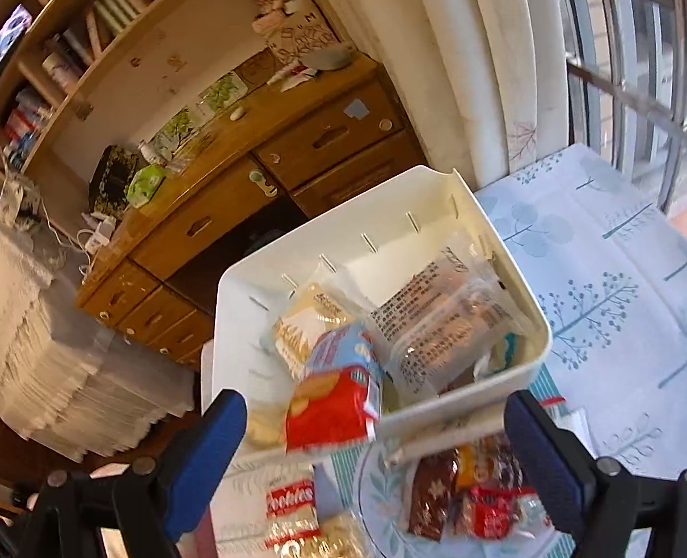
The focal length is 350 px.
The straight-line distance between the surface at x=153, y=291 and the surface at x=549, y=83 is 112.2 cm.
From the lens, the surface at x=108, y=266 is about 88.6 cm away.
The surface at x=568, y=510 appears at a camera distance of 5.5 cm.
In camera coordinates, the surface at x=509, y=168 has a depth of 40.3 cm.
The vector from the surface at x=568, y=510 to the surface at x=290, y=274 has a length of 42.3 cm.
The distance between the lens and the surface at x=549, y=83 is 28.6 cm.
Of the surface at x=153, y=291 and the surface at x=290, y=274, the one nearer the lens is the surface at x=290, y=274.
